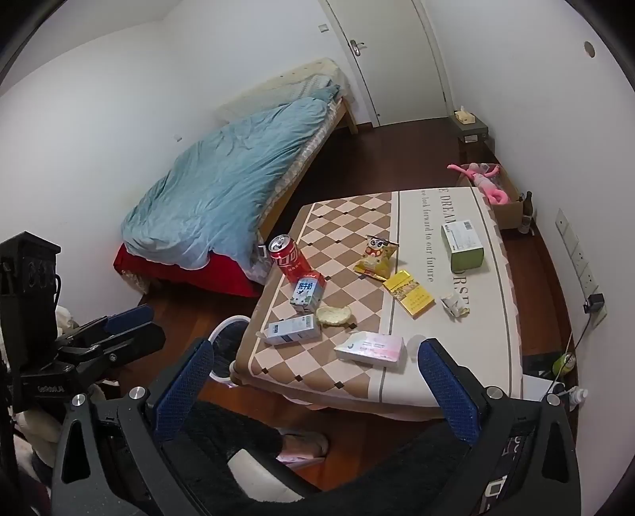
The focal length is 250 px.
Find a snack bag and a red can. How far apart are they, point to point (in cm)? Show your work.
Snack bag: at (373, 264), depth ≈ 51.0 cm
Red can: at (285, 253), depth ≈ 53.1 cm
Difference in the image plane ≈ 18.9 cm
Depth difference = 53.1 − 51.0 = 2.1 cm
Total distance = √(difference in the image plane² + depth difference²) = √(18.9² + 2.1²) = 19.0 cm
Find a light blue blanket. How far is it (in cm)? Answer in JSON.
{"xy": [208, 205], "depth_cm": 93.2}
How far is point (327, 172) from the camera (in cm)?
191.0
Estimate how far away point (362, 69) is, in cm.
180.9
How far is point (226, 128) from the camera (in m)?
2.02
